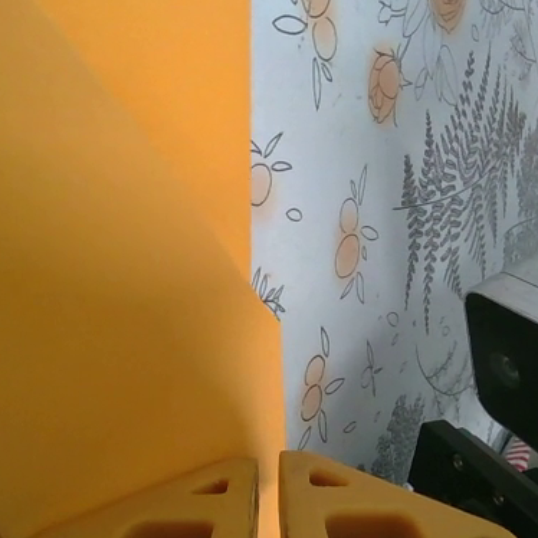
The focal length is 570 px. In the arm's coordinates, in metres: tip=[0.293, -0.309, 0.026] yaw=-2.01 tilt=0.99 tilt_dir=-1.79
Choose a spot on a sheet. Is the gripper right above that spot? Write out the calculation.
Sheet: at (19, 212)
Where the gripper would land: (260, 478)
Error right in the picture ≈ -0.034 m
Error up in the picture ≈ 0.048 m
Picture right, in the arm's axes = (cos(yaw), sin(yaw)) = (cos(-2.01), sin(-2.01)) = (-0.425, -0.905)
Picture up, in the arm's axes = (-sin(yaw), cos(yaw)) = (0.905, -0.425)
Move = error right × picture right + error up × picture up = -0.034 × (-0.425, -0.905) + 0.048 × (0.905, -0.425) = (0.058, 0.010) m
Target = tip + move = (0.293, -0.309) + (0.058, 0.010) = (0.351, -0.299) m
Length of the move = √(0.058² + 0.010²) = 0.059 m
Lined up (within 0.02 m)? 0.059 ≥ 0.02, so no
